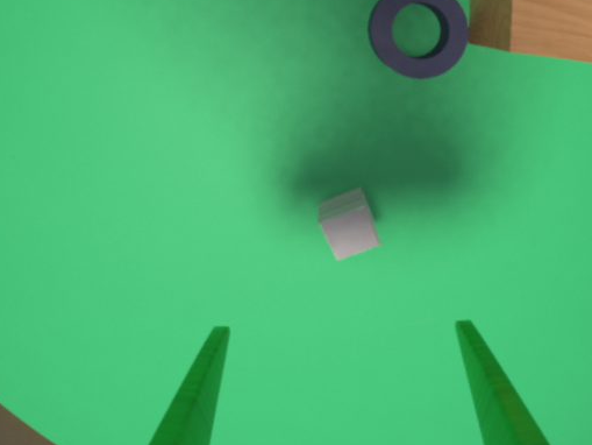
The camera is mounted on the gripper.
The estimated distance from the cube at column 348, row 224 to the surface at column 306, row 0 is 5 inches.
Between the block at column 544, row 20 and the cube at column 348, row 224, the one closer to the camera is the block.
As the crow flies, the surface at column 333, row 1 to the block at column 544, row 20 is 5 inches.
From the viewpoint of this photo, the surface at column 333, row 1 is 8 inches away.
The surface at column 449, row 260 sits 11 inches from the camera.
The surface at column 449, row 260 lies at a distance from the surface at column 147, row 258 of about 9 inches.
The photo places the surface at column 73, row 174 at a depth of 10 inches.
